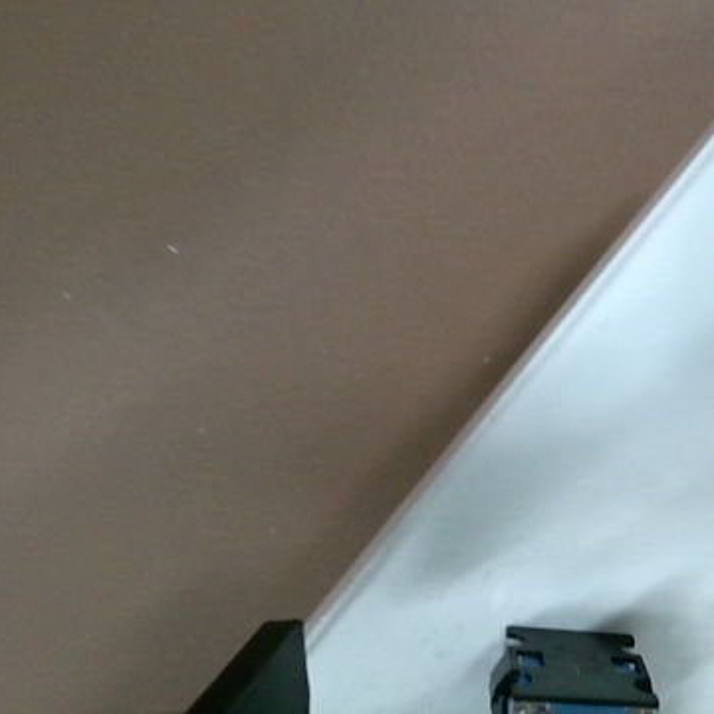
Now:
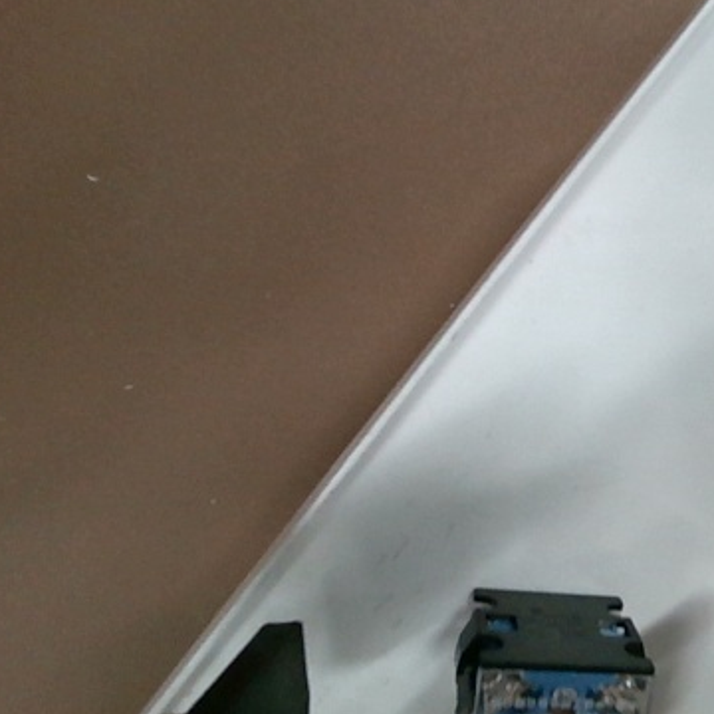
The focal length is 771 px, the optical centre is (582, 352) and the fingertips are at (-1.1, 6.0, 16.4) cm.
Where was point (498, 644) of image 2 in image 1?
[527, 678]
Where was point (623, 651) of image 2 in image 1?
[633, 687]
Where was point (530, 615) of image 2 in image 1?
[554, 652]
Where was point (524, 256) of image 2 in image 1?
[568, 332]
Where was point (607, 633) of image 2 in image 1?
[620, 670]
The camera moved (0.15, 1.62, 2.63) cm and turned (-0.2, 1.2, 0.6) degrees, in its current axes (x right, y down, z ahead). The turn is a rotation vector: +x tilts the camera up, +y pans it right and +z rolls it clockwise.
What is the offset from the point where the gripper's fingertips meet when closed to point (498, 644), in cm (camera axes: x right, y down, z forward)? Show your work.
In image 1: (527, 678)
Lens distortion: small, but the shift is too small to rely on once the turn is undone
Estimated depth ≈ 14.4 cm
Right of the camera = (x - centre x) * depth / focal length = (498 - 582) * 14.4 / 771 = -1.6 cm
Down from the camera = (y - centre y) * depth / focal length = (644 - 352) * 14.4 / 771 = 5.5 cm
Offset = (right, down, depth) - fingertips = (-1.6, 5.5, 14.4) - (-1.1, 6.0, 16.4) = (-0.5, -0.5, -2.0) cm
Would the fingertips close on that exact spot? yes
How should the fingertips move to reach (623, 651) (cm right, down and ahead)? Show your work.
In image 1: (633, 687)
Lens distortion: small, but the shift is too small to rely on once the turn is undone
Estimated depth ≈ 14.7 cm
Right of the camera = (x - centre x) * depth / focal length = (623 - 582) * 14.7 / 771 = 0.8 cm
Down from the camera = (y - centre y) * depth / focal length = (651 - 352) * 14.7 / 771 = 5.7 cm
Offset = (right, down, depth) - fingertips = (0.8, 5.7, 14.7) - (-1.1, 6.0, 16.4) = (1.9, -0.3, -1.7) cm
Would the fingertips close on that exact spot? yes
